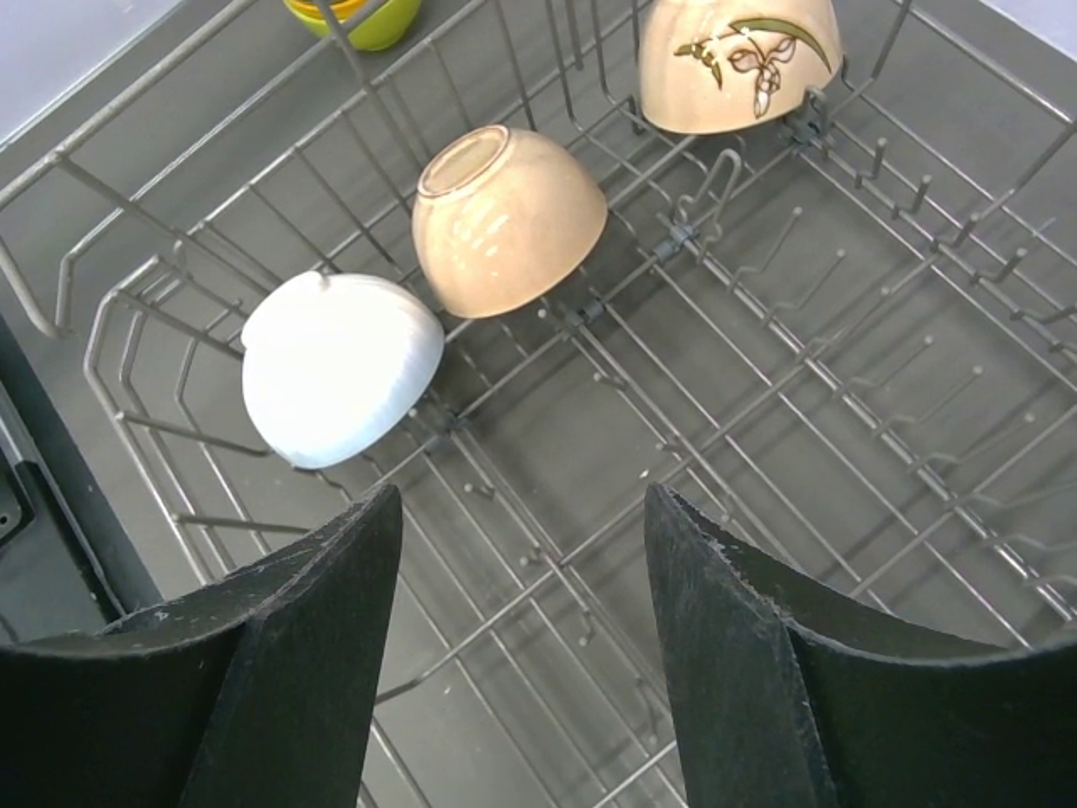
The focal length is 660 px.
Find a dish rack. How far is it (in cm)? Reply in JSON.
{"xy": [813, 332], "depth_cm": 41.1}
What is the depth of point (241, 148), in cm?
53.2
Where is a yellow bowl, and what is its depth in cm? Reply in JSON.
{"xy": [387, 32], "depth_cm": 49.3}
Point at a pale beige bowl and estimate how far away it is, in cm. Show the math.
Position in the image: (510, 214)
Edges: (423, 268), (580, 163)
Apparent span = √((580 - 423)² + (268 - 163)²) = 189 px
True span ≈ 10.2 cm
Distance = focal length × true span / apparent span = 660 × 10.2 / 189 = 35.6 cm
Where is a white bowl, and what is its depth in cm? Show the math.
Position in the image: (345, 349)
Edges: (259, 432), (402, 289)
Apparent span = √((402 - 259)² + (432 - 289)²) = 202 px
True span ≈ 10.7 cm
Distance = focal length × true span / apparent span = 660 × 10.7 / 202 = 35.0 cm
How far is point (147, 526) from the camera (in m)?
0.459
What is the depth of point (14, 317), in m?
0.528
